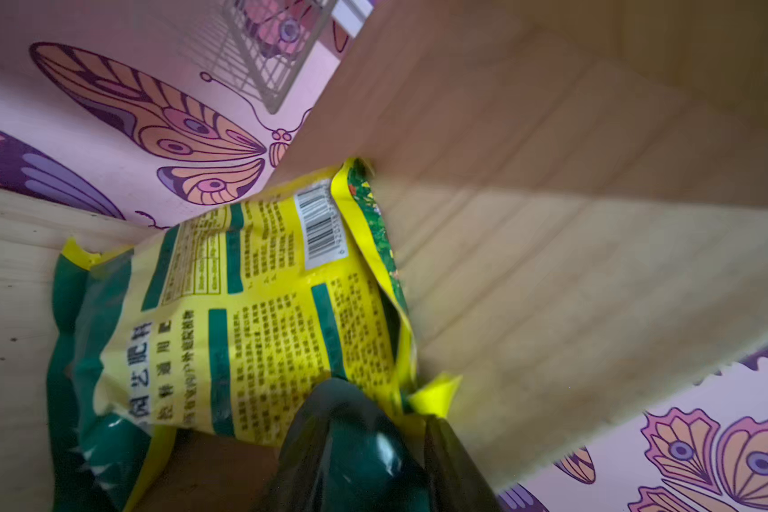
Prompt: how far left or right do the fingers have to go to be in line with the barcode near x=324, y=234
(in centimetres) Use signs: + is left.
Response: +2.1

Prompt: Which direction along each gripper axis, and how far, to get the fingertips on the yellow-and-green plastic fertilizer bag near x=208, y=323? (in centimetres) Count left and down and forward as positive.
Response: [+6.1, -2.1, +2.6]

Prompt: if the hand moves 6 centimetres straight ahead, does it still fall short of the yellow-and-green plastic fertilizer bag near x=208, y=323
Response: nope

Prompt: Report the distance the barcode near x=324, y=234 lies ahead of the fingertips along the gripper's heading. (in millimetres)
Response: 48

